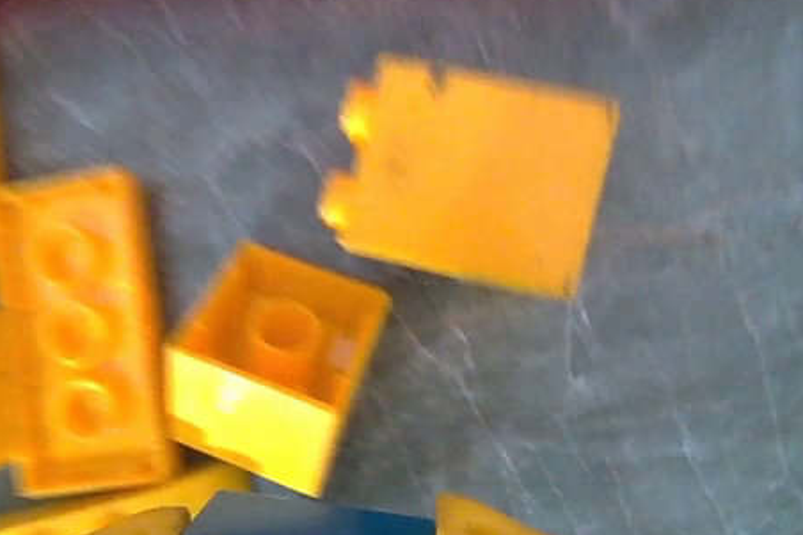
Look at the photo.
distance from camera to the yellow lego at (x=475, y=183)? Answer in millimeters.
111mm
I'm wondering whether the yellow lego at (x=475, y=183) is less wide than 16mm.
no
